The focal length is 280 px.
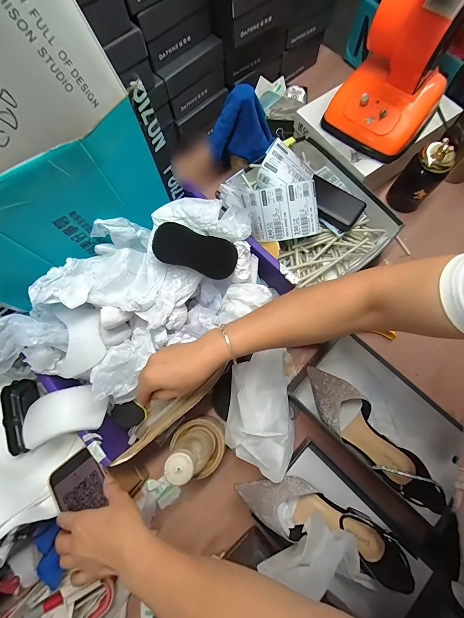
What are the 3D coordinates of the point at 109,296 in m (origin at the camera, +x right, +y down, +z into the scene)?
(-0.186, -0.021, 0.442)

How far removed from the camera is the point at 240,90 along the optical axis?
0.512 metres

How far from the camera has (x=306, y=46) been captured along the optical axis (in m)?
0.709

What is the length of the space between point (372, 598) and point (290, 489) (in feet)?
0.629

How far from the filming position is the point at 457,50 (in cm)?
62.3

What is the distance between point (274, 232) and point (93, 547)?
0.536 m

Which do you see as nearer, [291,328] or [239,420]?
[291,328]

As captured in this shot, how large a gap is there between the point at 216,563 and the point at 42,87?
50.4 cm

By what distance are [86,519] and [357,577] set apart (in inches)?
15.28

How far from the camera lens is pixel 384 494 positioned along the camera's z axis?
496 millimetres

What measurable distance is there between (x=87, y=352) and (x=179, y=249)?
0.695 ft

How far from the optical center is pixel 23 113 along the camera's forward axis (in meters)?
0.282

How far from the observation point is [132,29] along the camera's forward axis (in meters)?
0.455

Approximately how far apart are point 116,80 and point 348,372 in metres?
0.567

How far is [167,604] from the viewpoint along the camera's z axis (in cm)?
28.1

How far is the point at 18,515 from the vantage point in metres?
0.400

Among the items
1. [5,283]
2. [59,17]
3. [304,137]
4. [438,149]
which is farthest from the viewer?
[304,137]

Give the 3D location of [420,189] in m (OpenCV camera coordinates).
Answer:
(0.400, -0.255, 0.566)

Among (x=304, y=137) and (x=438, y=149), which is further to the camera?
(x=304, y=137)

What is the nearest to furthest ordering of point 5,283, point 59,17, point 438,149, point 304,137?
point 59,17 → point 5,283 → point 438,149 → point 304,137

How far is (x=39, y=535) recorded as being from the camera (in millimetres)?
450

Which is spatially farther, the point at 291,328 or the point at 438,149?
the point at 438,149

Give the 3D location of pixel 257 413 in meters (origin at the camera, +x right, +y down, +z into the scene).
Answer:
(0.043, 0.171, 0.468)
